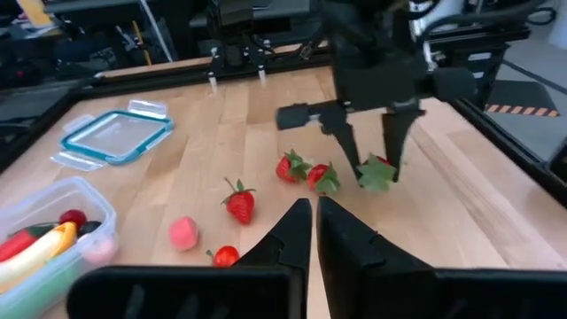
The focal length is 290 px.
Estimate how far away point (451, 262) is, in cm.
25.2
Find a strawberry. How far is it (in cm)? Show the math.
Location: (239, 202)
Edge pixels: (224, 200), (253, 203)
Apparent size = √((253 - 224)² + (203 - 200)²) = 29 px
Actual size ≈ 3.2 cm
Distance from the camera = focal length × actual size / apparent size = 290 × 3.2 / 29 = 32.0 cm
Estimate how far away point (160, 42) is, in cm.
88.3
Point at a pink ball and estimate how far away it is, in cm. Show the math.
Location: (183, 230)
Edge pixels: (176, 220), (191, 248)
Apparent size = √((191 - 176)² + (248 - 220)²) = 32 px
Actual size ≈ 3.2 cm
Distance from the camera = focal length × actual size / apparent size = 290 × 3.2 / 32 = 29.0 cm
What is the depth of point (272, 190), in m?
0.348
